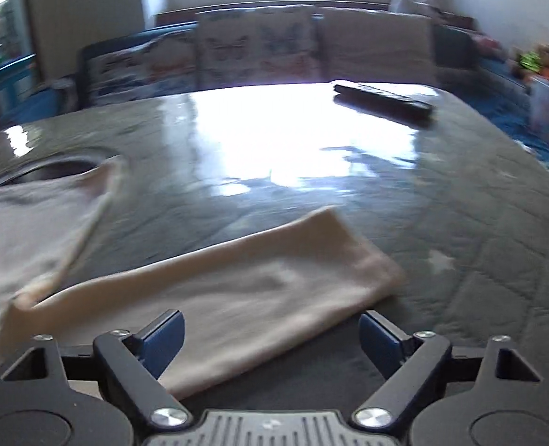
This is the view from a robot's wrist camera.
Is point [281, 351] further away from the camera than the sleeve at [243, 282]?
no

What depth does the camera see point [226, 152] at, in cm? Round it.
36 cm

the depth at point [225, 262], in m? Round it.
0.21 m

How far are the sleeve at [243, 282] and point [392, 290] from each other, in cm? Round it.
9 cm

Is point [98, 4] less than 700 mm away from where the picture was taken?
no

